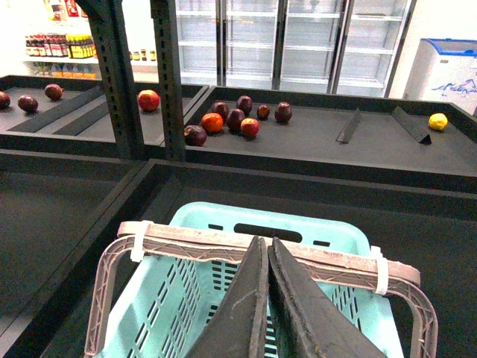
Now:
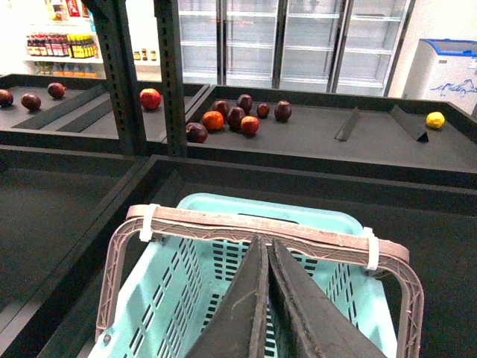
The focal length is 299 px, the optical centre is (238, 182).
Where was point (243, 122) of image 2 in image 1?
[243, 124]
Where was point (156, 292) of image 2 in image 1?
[151, 309]
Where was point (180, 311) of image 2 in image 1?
[177, 326]
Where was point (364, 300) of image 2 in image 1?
[369, 319]
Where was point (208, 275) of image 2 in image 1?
[206, 286]
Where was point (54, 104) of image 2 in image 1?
[51, 105]
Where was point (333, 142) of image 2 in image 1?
[334, 144]
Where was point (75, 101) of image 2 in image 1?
[73, 102]
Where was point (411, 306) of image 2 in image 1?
[424, 334]
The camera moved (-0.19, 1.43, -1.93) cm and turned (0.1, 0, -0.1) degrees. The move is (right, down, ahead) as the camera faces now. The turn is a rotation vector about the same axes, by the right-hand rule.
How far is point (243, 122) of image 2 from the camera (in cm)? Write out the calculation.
Same point in image 1: (243, 124)
Lens distortion: small
Corrected for the turn = (243, 124) rotated by (-0.1, 0, 0.1) degrees = (243, 125)
Disparity in y = 125 - 122 = 3 px, too small to triangulate
Estimated depth ≈ 122.9 cm
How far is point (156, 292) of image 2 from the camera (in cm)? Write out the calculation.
Same point in image 1: (151, 309)
Lens distortion: small
Corrected for the turn = (151, 309) rotated by (-0.1, 0, 0.1) degrees = (151, 309)
Disparity in y = 309 - 292 = 17 px
Pixels from centre = 309 - 182 = 127 px
Depth = (focal length * move down - pixels from centre * move ahead) / disparity = (299 * 1.43 - 127 * (-1.93)) / 17 = (427.57 - (-245.11)) / 17 = 672.68 / 17 = 39.6 cm
